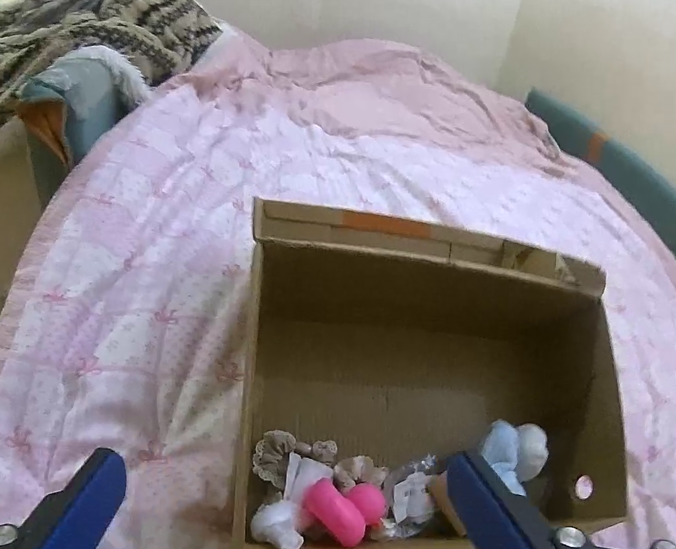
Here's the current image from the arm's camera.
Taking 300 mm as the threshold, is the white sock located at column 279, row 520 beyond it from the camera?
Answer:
Nope.
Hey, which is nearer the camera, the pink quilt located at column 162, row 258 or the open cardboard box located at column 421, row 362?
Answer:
open cardboard box
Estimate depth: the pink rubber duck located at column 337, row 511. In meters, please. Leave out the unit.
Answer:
0.206
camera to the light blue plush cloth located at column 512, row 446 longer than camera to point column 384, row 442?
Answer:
Nope.
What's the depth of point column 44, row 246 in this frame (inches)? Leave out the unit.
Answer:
12.5
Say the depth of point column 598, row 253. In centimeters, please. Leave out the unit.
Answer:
71.9
